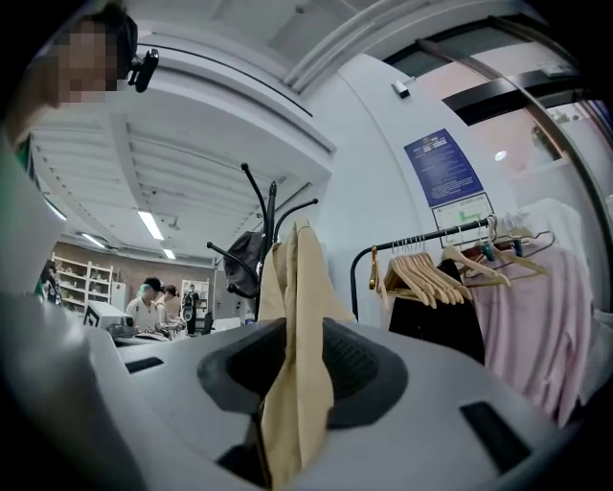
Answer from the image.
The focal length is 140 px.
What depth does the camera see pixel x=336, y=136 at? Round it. 124 cm
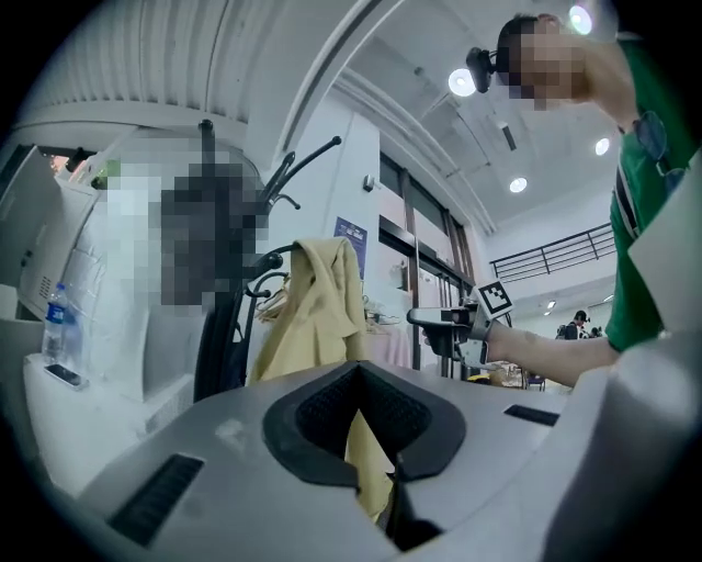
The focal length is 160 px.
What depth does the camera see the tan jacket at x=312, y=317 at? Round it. 29 cm
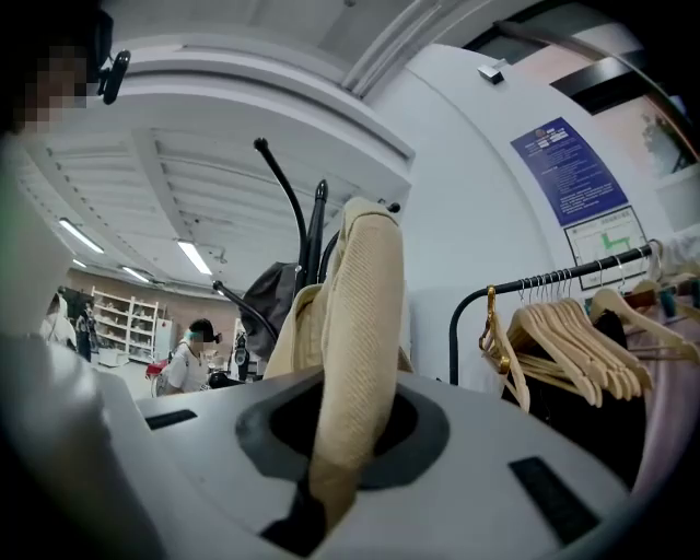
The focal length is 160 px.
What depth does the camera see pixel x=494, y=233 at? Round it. 53 cm
